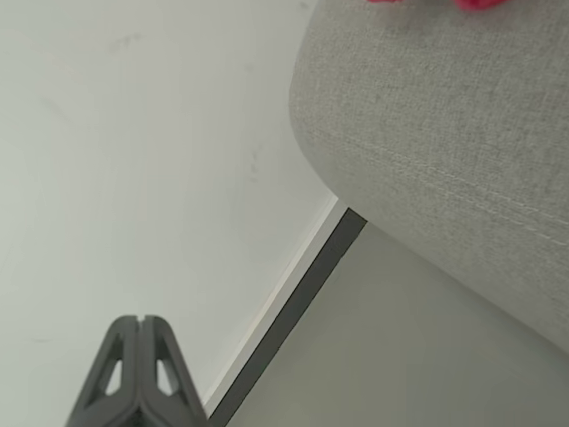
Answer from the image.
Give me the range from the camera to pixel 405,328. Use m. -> 0.675 metres or so.
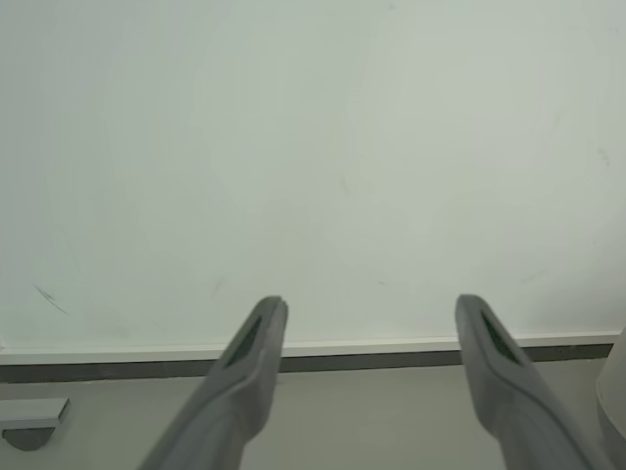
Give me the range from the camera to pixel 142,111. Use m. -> 0.620 metres or so.
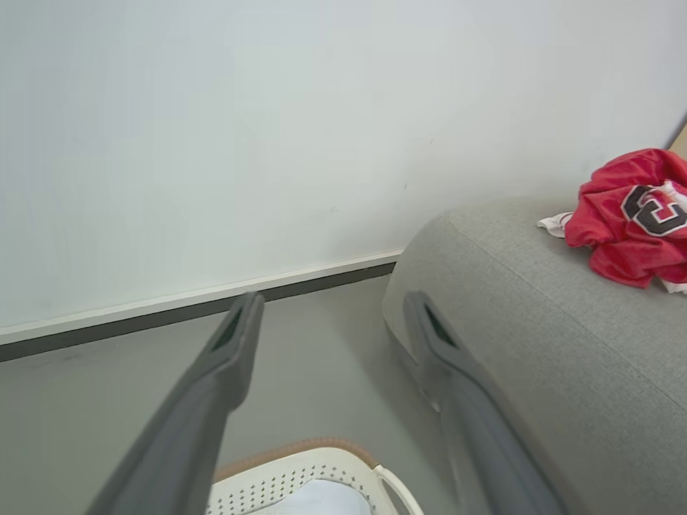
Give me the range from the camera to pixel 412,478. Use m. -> 0.537 metres or so.
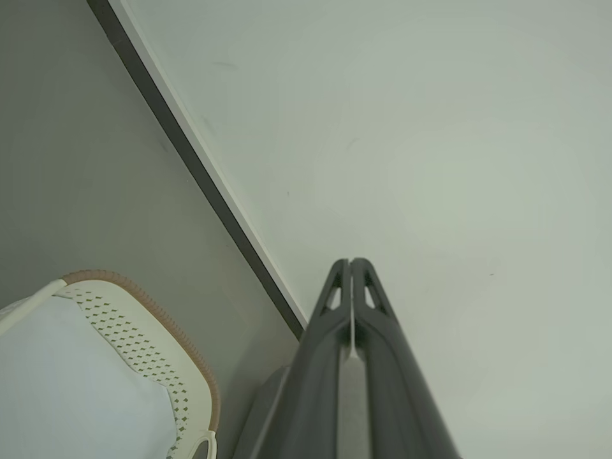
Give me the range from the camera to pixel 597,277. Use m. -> 0.649 metres or so.
